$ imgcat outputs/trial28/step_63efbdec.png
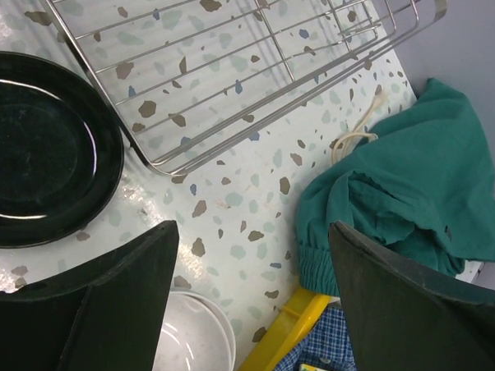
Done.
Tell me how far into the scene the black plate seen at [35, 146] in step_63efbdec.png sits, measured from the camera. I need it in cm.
26.7 cm.
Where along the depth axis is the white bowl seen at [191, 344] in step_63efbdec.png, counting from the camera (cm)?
30.1 cm.
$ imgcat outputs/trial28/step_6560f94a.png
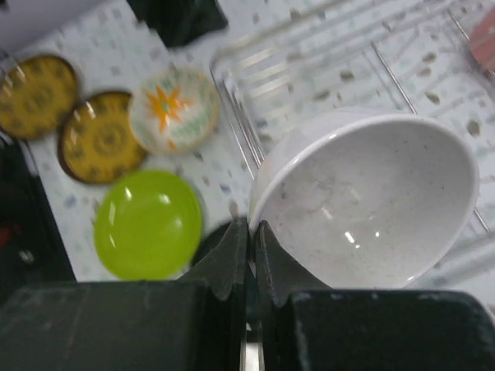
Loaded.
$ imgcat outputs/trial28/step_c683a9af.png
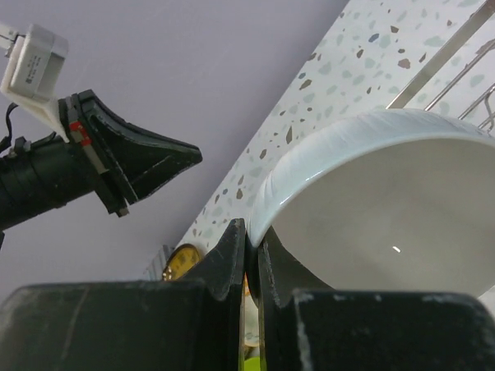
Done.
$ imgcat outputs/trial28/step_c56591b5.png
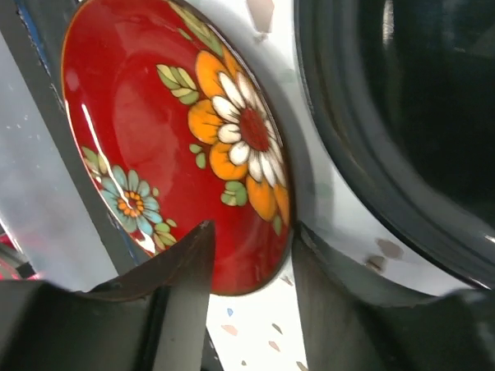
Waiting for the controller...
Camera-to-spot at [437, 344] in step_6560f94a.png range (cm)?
3.0 cm.
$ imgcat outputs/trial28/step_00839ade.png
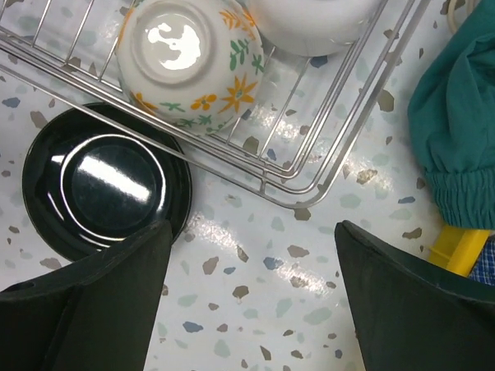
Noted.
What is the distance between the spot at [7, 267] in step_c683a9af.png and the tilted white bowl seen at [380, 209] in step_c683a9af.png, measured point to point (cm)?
72.0 cm.
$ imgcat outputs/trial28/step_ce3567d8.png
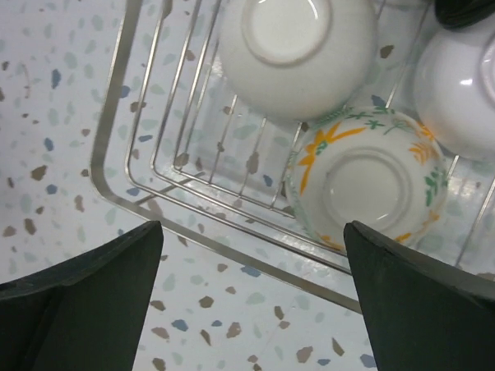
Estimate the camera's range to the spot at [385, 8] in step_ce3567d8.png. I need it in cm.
26.2 cm.
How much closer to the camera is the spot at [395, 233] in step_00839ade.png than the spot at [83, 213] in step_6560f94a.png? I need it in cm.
15.9 cm.
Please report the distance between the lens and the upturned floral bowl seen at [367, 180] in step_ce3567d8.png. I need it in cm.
20.5 cm.
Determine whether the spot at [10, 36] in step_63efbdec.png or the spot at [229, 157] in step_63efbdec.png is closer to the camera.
The spot at [10, 36] in step_63efbdec.png.
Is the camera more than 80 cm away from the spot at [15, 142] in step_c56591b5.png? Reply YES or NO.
NO.
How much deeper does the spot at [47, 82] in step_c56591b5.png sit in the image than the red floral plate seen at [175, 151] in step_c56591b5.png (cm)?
6.3 cm.
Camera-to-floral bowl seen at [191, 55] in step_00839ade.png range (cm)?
21.8 cm.
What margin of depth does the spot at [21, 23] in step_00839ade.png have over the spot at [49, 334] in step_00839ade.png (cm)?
22.9 cm.
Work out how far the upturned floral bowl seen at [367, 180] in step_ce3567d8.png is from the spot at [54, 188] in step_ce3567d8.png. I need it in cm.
34.3 cm.
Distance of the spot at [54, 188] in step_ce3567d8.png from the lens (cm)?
37.3 cm.
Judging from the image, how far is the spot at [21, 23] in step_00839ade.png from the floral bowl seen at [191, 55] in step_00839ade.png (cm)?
18.9 cm.
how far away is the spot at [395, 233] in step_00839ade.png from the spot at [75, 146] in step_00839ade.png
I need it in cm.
30.9 cm.
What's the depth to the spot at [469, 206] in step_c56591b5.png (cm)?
8.6 cm.
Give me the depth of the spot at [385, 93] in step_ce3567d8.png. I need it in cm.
26.7 cm.
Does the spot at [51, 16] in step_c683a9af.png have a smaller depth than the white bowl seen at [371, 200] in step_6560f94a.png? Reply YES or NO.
NO.
